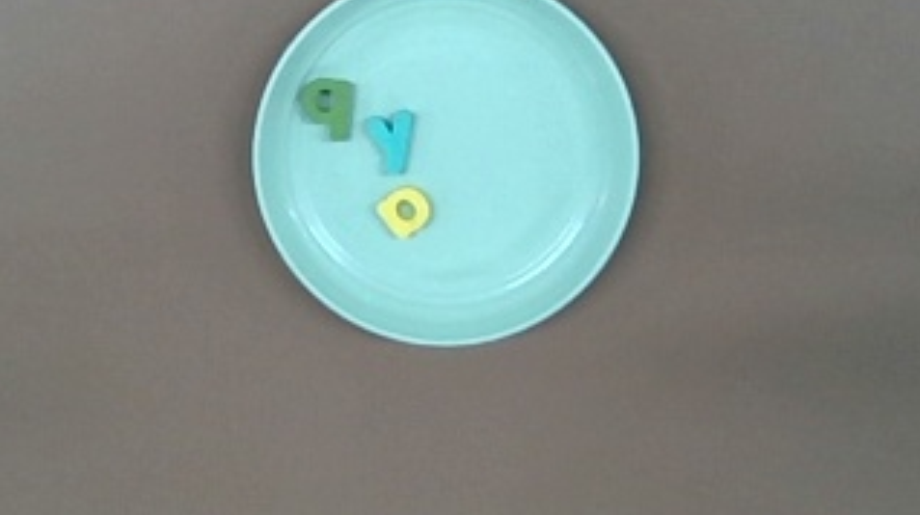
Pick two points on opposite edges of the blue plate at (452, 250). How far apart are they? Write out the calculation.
Real size ≈ 19.8 cm
Edge pixels: (253, 157), (637, 157)
Apparent size = 637 - 253 = 384 px
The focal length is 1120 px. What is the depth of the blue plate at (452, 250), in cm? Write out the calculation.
Distance = focal length × real size / apparent size = 1120 × 19.8 / 384 = 57.8 cm
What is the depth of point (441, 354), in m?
0.630
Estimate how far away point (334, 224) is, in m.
0.614
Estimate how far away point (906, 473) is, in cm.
61.4
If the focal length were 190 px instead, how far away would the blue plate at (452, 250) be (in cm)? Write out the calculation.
Distance = focal length × real size / apparent size = 190 × 19.8 / 384 = 9.8 cm
